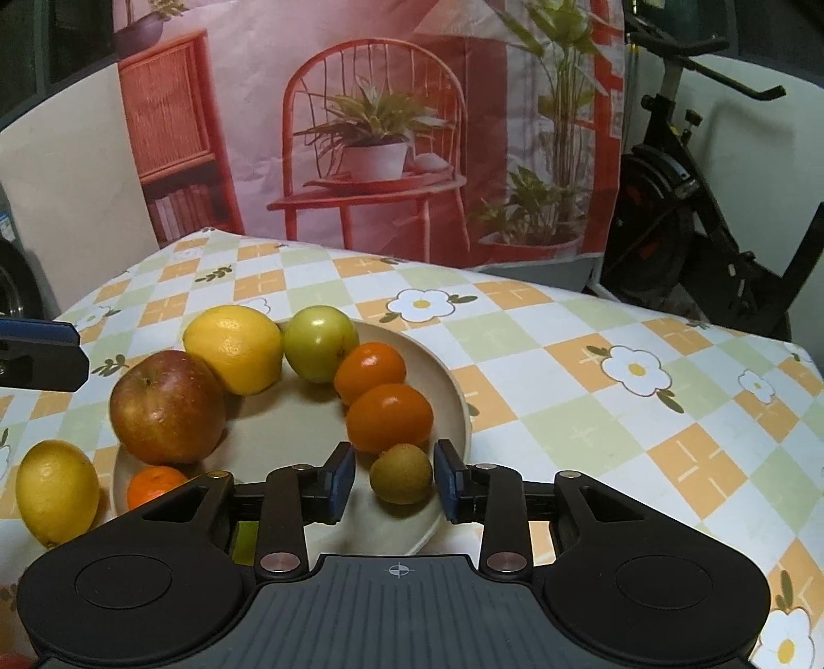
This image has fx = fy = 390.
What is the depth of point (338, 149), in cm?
73.2
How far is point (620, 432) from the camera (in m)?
0.195
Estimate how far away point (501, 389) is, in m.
0.235
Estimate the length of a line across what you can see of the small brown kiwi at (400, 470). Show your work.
True span ≈ 2.8 cm
Opposite edges: (400, 443), (400, 505)
Span in pixels = 505 - 443 = 62 px
